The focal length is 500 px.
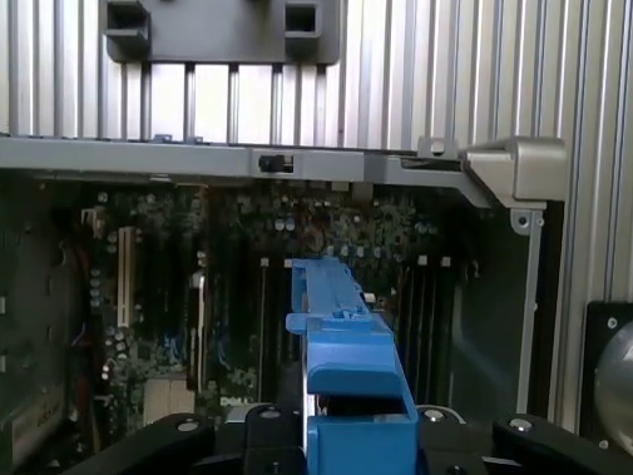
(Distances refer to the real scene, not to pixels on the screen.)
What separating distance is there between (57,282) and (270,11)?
29.1 cm

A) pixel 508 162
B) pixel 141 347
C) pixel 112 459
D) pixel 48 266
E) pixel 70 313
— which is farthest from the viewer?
pixel 141 347

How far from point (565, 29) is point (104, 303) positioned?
0.485 meters

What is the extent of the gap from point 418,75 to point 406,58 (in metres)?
0.019

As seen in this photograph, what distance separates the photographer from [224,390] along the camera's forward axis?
0.448m

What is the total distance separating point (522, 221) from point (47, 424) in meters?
0.381

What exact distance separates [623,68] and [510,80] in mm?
107

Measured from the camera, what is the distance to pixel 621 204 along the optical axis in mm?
477

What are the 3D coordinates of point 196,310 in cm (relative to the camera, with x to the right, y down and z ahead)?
(-9.0, 5.4, 36.9)

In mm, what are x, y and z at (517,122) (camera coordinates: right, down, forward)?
(183, -106, 459)

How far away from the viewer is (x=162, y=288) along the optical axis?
1.428ft

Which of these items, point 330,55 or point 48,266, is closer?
point 48,266

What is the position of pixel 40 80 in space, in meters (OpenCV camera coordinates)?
(-0.246, -0.140, 0.426)

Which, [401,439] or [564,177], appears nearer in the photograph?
[401,439]

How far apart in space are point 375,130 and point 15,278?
31.2cm

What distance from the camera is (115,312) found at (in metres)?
0.433

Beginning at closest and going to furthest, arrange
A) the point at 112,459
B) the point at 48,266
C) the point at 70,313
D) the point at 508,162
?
1. the point at 112,459
2. the point at 508,162
3. the point at 48,266
4. the point at 70,313

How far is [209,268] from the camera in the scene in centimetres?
38.1

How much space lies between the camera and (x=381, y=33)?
44.6 centimetres

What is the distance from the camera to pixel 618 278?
1.580 feet

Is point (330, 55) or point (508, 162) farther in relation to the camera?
point (330, 55)

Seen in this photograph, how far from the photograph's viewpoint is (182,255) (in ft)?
1.424

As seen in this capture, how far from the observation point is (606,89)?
0.465 metres
